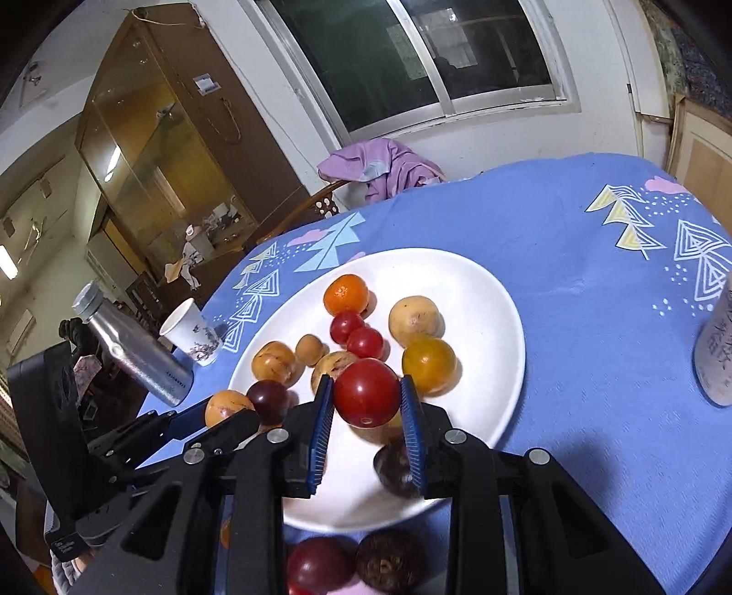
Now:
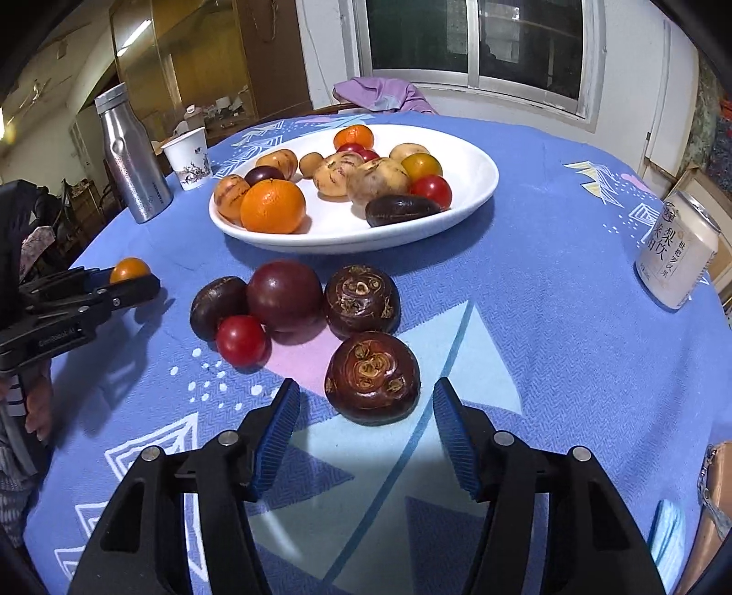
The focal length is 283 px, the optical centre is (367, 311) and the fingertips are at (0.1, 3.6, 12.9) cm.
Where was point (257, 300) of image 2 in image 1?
[297, 579]
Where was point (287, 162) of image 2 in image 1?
[281, 366]
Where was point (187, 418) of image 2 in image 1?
out of view
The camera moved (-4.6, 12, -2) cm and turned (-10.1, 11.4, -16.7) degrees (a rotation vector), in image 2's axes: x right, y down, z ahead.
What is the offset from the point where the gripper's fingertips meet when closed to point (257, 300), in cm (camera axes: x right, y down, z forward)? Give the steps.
Same point in image 1: (297, 579)
Lens distortion: too large to triangulate
Depth ≈ 13.1 cm
Right of the camera ≈ -5.4 cm
Down from the camera ≈ -0.6 cm
Offset = (right, down, depth) - fingertips = (-5.4, -0.6, 13.1) - (0.1, 3.6, 12.9) = (-5.5, -4.2, 0.2) cm
Between the fingers? no
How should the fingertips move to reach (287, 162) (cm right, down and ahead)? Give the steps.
Same point in image 1: (281, 366)
Lens distortion: too large to triangulate
Depth ≈ 23.7 cm
Right of the camera ≈ -7.8 cm
Down from the camera ≈ -14.4 cm
Offset = (right, down, depth) - fingertips = (-7.8, -14.4, 23.7) - (0.1, 3.6, 12.9) = (-7.9, -18.0, 10.8) cm
Between the fingers? no
